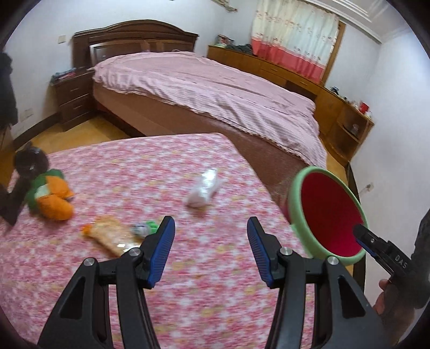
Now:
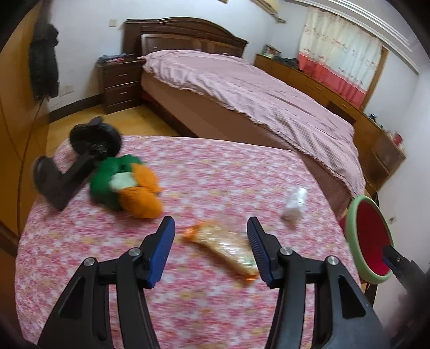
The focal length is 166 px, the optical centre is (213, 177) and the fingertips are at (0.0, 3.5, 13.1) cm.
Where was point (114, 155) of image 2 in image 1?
[43, 172]
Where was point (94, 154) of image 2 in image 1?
[29, 174]
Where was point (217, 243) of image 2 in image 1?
[104, 236]
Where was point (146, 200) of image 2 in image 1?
[55, 204]
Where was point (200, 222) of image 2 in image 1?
[99, 219]
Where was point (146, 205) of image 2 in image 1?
[55, 208]
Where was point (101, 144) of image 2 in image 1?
[32, 165]
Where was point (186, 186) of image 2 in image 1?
[93, 188]
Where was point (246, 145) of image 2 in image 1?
[162, 137]
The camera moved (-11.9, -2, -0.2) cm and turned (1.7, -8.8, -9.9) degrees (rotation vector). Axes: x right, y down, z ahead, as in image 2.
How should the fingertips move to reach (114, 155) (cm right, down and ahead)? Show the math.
Same point in image 1: (43, 172)
Lens distortion: too large to triangulate
Depth by eye ~ 23.1 cm
Right of the camera ~ -15.9 cm
Down from the camera ~ -3.5 cm
Offset = (right, down, depth) - fingertips = (-15.9, -3.5, 23.1) - (0.0, 3.5, 13.1) = (-15.9, -7.0, 10.0) cm
Would the fingertips close on that exact spot? no
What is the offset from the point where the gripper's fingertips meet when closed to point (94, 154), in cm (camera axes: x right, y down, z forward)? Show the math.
Same point in image 1: (29, 174)
Lens distortion: too large to triangulate
Depth by eye ~ 19.9 cm
Right of the camera ~ -17.7 cm
Down from the camera ~ -3.5 cm
Offset = (right, down, depth) - fingertips = (-17.7, -3.5, 19.9) - (0.0, 3.5, 13.1) = (-17.7, -7.0, 6.8) cm
Would the fingertips close on that exact spot? no
